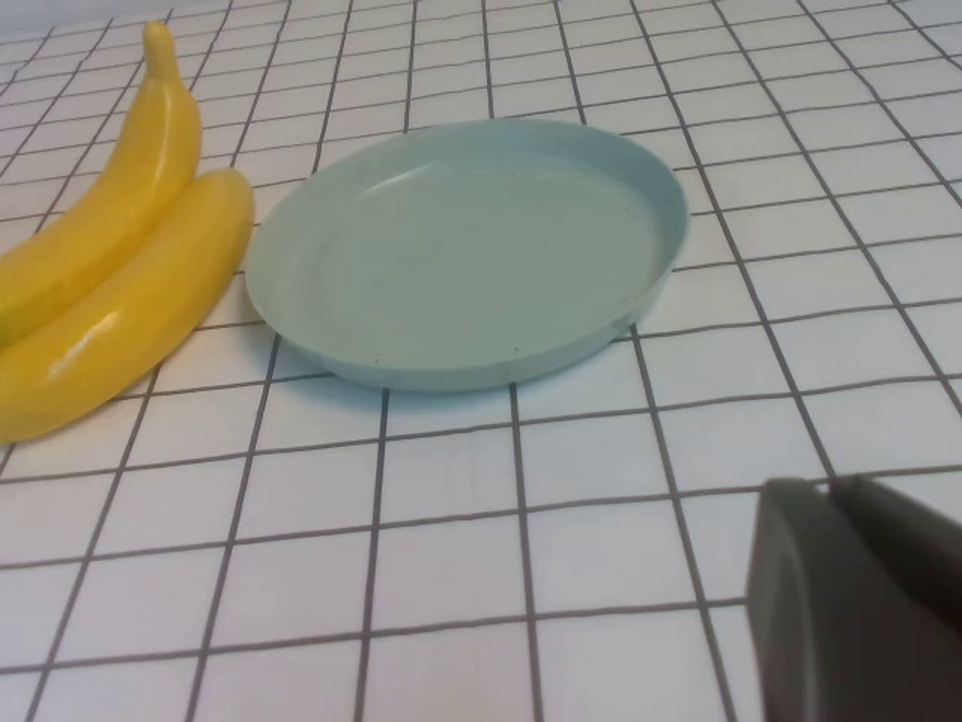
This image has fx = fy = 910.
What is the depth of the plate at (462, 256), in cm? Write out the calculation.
True size ~ 18.5 cm
Edge pixels: (253, 299), (688, 212)
Size in pixels = sqrt((688 - 253)**2 + (299 - 212)**2) = 444 px
Depth = focal length * true size / size in pixels = 910 * 18.5 / 444 = 37.9 cm
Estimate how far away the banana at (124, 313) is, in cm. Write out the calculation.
True size ~ 3.7 cm
Edge pixels: (100, 286), (163, 357)
Size in pixels = sqrt((163 - 100)**2 + (357 - 286)**2) = 95 px
Depth = focal length * true size / size in pixels = 910 * 3.7 / 95 = 35.4 cm
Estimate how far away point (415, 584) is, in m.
0.277
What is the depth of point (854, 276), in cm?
36.3
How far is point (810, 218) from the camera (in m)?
0.396
